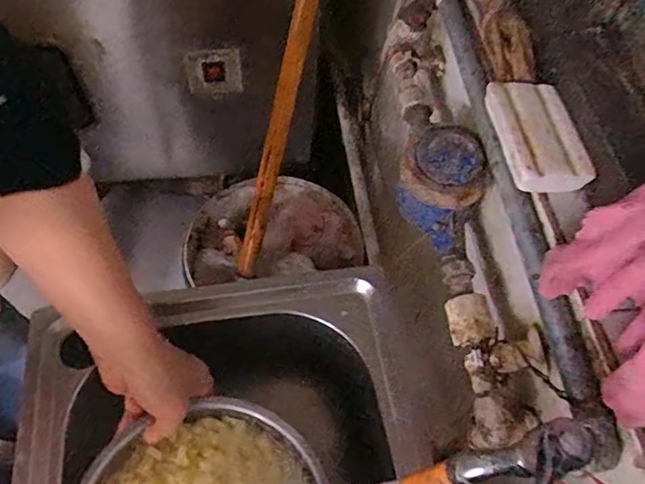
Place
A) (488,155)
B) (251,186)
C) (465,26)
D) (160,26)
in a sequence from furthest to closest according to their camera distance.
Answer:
(251,186) > (160,26) > (465,26) > (488,155)

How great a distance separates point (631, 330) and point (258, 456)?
331 mm

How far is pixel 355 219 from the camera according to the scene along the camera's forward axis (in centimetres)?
92.8

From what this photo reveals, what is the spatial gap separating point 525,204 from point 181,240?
2.218ft

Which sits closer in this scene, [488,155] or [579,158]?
[579,158]

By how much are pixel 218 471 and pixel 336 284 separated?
8.18 inches

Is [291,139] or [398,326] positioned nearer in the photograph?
[398,326]

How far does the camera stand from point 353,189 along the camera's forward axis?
0.947 metres

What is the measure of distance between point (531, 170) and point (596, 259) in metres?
0.096

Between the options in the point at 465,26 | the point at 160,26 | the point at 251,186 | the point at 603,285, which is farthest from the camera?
the point at 251,186

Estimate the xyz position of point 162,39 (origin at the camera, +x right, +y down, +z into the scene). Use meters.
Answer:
(-0.239, -0.303, 0.807)

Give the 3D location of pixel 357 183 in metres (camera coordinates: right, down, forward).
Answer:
(0.061, -0.102, 0.949)

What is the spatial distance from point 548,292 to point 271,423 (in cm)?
27.3

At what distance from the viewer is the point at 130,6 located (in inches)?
30.77

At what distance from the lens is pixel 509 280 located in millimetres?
509

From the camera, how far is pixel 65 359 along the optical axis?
1.645 ft

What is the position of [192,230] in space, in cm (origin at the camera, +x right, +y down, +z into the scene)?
(-23.2, -2.1, 96.6)

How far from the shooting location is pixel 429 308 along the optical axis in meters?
0.507

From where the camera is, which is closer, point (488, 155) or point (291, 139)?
point (488, 155)

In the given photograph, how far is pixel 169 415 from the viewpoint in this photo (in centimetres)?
47.3

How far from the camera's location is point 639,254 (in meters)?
0.331

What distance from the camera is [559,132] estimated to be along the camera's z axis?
0.438m

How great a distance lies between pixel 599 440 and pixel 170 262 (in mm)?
757
